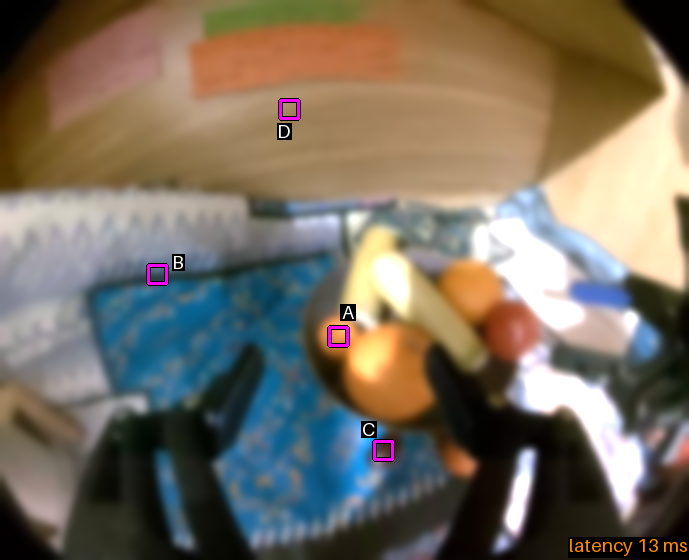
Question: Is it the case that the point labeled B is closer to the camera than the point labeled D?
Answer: Yes.

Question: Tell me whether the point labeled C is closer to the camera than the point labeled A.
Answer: Yes.

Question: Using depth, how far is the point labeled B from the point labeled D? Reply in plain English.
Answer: The distance of the point labeled B from the point labeled D is about 19cm.

